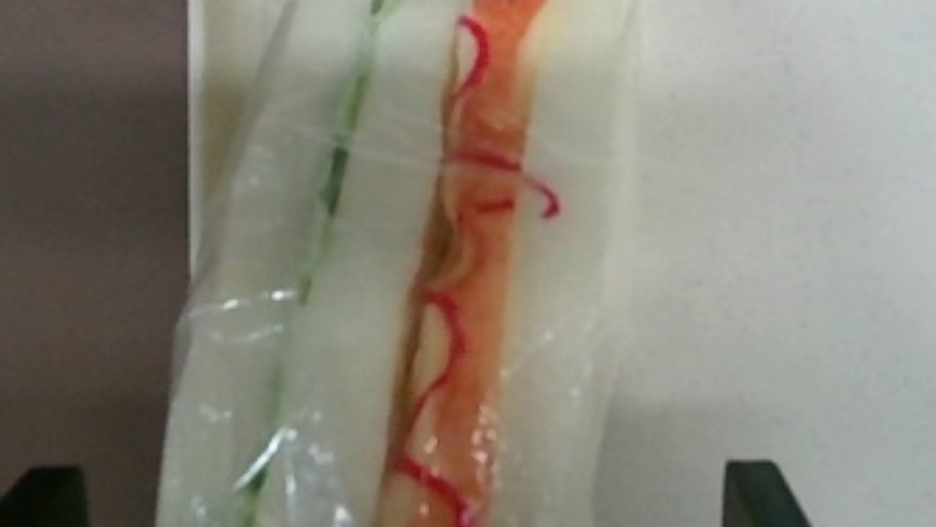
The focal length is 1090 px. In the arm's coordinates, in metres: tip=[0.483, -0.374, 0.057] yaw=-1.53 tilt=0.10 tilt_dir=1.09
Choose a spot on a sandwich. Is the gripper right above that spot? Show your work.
Sandwich: pixel (452, 253)
Spot straight below the gripper: (465, 477)
Error right in the image: about 0.002 m
Error up in the image: about 0.038 m
Image right, in the arm's axes = (cos(yaw), sin(yaw)) = (cos(-1.53), sin(-1.53)) = (0.041, -0.999)
Image up, in the arm's axes = (-sin(yaw), cos(yaw)) = (0.999, 0.041)
Move = error right * image right + error up * image up = 0.002 * (0.041, -0.999) + 0.038 * (0.999, 0.041) = (0.038, 0.000) m
Target = tip + move = (0.483, -0.374) + (0.038, 0.000) = (0.521, -0.374) m
Distance to move = sqrt(0.038^2 + 0.000^2) = 0.038 m
Lined up (within 0.02 m)? 0.038 >= 0.02, so no
